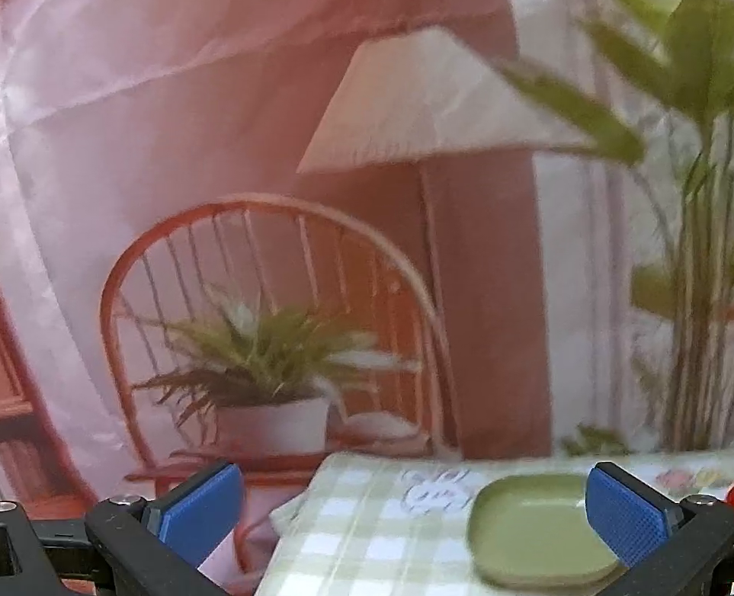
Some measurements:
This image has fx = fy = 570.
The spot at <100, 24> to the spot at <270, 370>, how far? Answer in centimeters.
45 cm
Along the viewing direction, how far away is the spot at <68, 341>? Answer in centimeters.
66 cm
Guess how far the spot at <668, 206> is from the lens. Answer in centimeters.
51 cm
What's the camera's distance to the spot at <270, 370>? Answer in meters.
0.66 m
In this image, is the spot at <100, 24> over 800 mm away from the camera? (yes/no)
no
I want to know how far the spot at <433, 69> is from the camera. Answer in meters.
0.50 m
